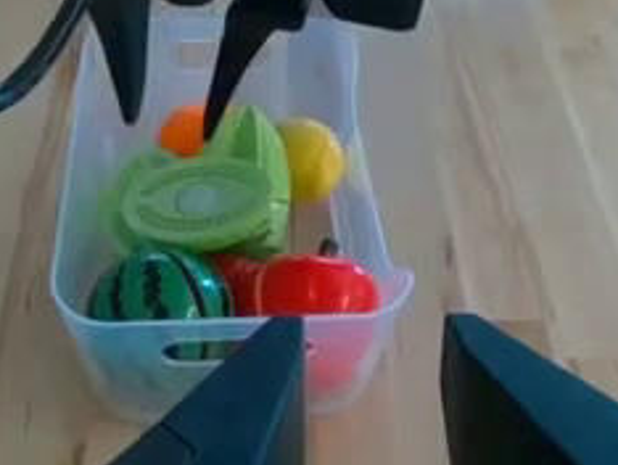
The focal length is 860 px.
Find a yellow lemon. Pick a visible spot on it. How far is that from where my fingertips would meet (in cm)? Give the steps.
Where the fingertips would meet: at (380, 351), depth ≈ 10.9 cm
Yellow lemon: at (307, 138), depth ≈ 40.3 cm
Ahead = object depth - fingertip depth = 40.3 - 10.9 = 29.4 cm
Right of the fingertips ≈ -0.6 cm
Down from the fingertips ≈ -5.0 cm
Total distance = √(ahead² + right² + down²) = √(29.4² + (-0.6)² + (-5.0)²) = 29.8 cm
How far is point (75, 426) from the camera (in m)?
0.361
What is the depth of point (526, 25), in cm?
60.7
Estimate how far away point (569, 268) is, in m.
0.450
